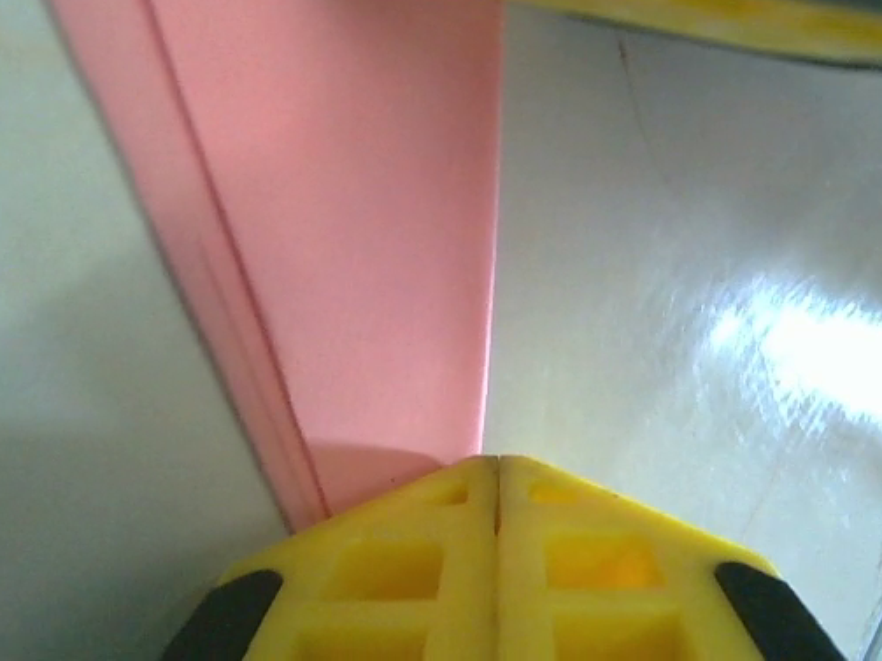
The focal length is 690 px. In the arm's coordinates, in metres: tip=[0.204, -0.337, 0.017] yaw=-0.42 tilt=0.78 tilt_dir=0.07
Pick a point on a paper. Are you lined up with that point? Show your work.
Paper: pixel (330, 170)
Spot straight below the gripper: (482, 487)
Offset right in the picture ~ -0.022 m
Offset up in the picture ~ 0.044 m
Picture right, in the arm's axes = (cos(yaw), sin(yaw)) = (cos(-0.42), sin(-0.42)) = (0.913, -0.408)
Picture up, in the arm's axes = (-sin(yaw), cos(yaw)) = (0.408, 0.913)
Move = offset right * picture right + offset up * picture up = -0.022 * (0.913, -0.408) + 0.044 * (0.408, 0.913) = (-0.002, 0.049) m
New position = tip + move = (0.204, -0.337) + (-0.002, 0.049) = (0.202, -0.288) m
Length of the move = sqrt((-0.002)**2 + 0.049**2) = 0.049 m
Lined up (within 0.02 m)? 0.049 >= 0.02, so no
